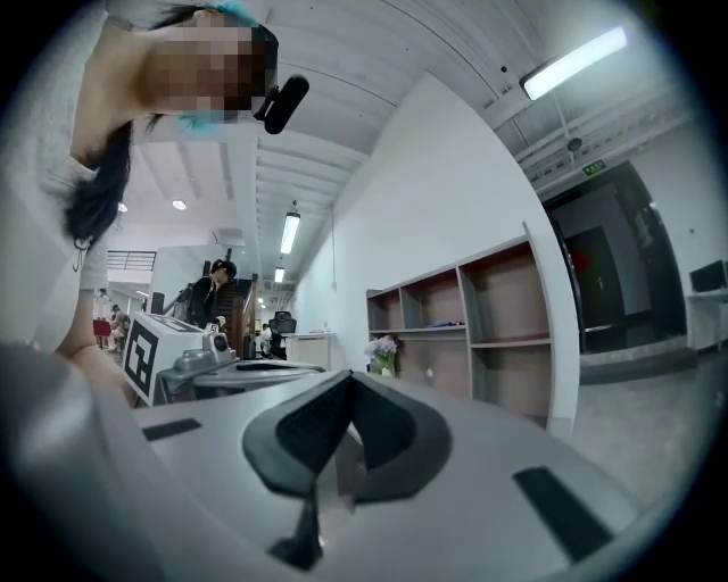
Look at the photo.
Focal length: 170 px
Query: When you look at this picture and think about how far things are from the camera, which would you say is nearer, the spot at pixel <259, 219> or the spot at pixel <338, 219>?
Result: spot at pixel <338, 219>
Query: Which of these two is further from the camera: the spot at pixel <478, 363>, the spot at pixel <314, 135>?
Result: spot at pixel <314, 135>
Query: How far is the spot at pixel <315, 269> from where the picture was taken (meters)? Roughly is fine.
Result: 2.9
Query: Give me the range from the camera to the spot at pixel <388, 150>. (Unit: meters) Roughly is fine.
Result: 1.2
